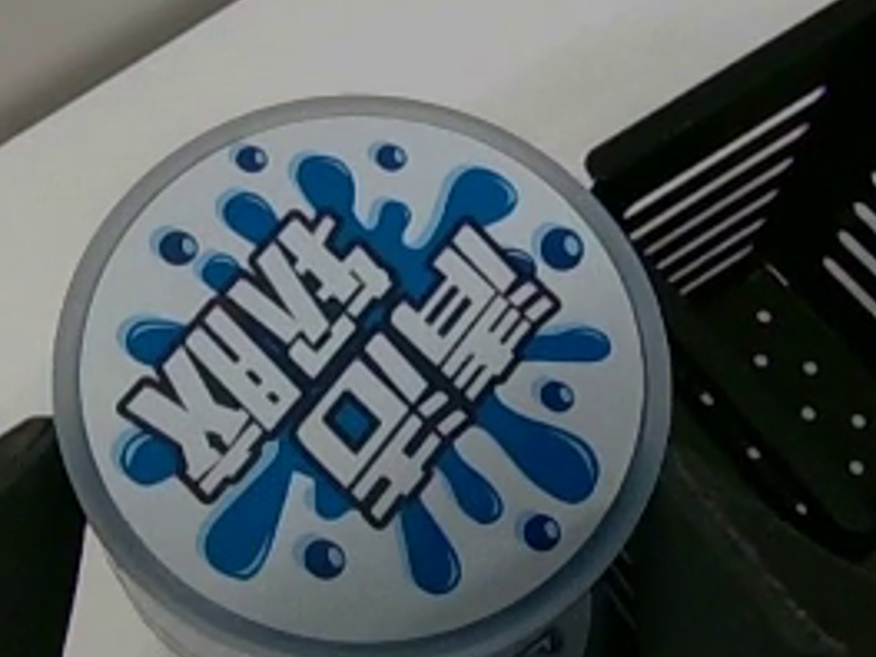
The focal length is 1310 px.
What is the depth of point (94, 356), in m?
0.131
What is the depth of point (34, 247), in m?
0.339
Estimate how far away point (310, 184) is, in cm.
14.1
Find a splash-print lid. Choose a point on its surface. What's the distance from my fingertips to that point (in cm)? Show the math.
Where the fingertips would meet: at (355, 466), depth ≈ 14.9 cm
Splash-print lid: at (360, 356), depth ≈ 13.3 cm
Forward = object depth - fingertip depth = 13.3 - 14.9 = -1.6 cm
Right of the fingertips ≈ 0.1 cm
Down from the fingertips ≈ -1.3 cm
Distance = √(forward² + right² + down²) = √((-1.6)² + 0.1² + (-1.3)²) = 2.1 cm
